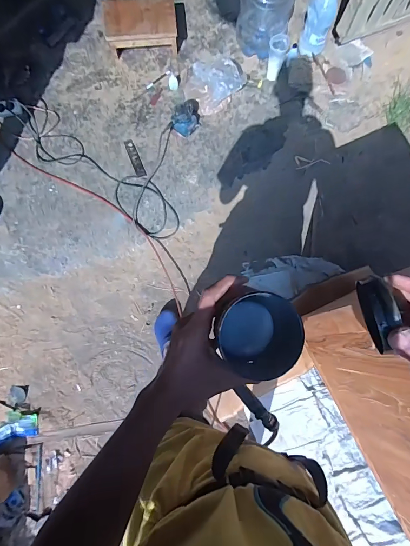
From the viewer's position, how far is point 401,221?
4.903 feet

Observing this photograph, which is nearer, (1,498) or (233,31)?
(1,498)

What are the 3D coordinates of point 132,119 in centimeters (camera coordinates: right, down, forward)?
(-33.2, -70.2, 144.4)

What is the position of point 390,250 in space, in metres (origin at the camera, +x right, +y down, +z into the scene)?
(0.853, -0.103, 1.452)

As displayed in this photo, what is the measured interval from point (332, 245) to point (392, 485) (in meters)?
0.930

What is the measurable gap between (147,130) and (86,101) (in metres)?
0.309

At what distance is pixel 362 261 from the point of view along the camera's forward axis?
144.7cm

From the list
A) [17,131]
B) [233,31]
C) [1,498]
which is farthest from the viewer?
[233,31]

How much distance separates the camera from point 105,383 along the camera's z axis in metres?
1.312

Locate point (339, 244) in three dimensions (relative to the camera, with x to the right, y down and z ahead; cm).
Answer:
(62.2, -13.1, 146.5)

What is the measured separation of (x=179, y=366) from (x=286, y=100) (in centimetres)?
152.0

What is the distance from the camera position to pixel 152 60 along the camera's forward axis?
151.1cm

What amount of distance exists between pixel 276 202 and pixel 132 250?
69.5 cm

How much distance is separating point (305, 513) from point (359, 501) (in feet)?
3.810

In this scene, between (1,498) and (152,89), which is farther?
(152,89)

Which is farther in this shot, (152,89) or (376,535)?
(152,89)

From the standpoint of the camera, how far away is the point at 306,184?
4.927 feet

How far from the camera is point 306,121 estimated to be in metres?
1.485

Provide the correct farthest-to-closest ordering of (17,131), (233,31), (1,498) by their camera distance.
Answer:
(233,31)
(17,131)
(1,498)

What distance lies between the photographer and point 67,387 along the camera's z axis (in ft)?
4.229

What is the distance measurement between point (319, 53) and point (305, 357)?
1.402 meters

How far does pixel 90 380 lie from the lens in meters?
1.304

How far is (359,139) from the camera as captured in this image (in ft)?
5.039
